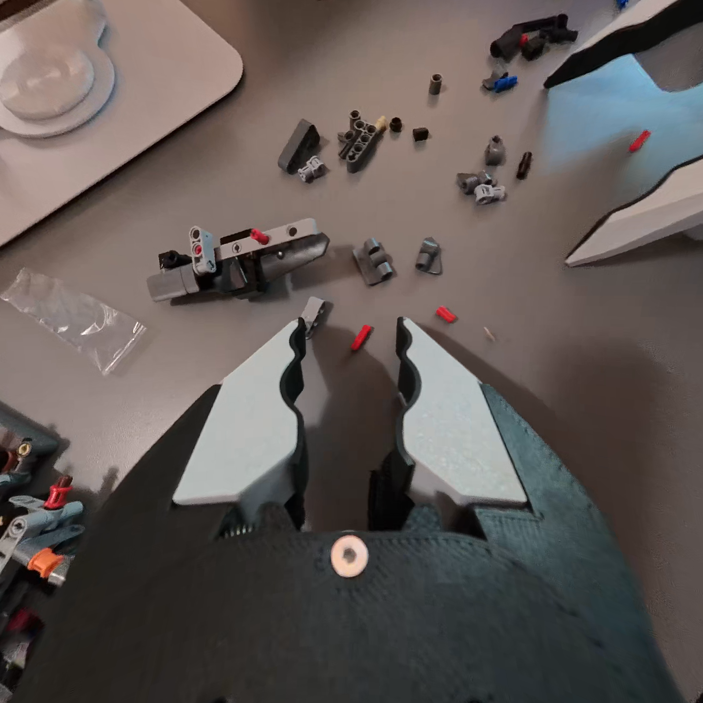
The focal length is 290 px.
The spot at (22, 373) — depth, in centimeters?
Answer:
approximately 16.1 cm
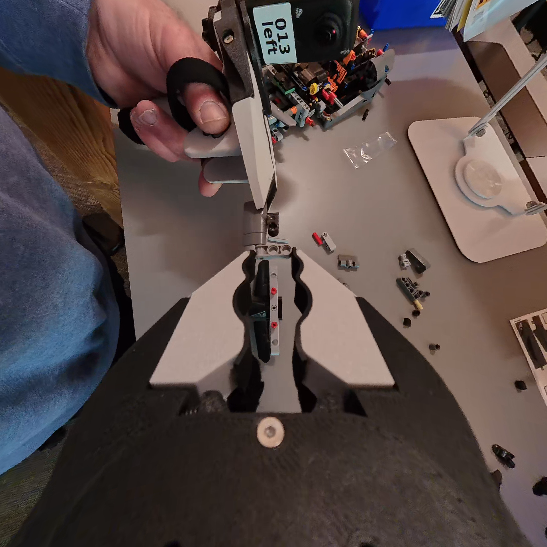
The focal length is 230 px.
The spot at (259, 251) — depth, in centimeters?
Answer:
approximately 14.4 cm
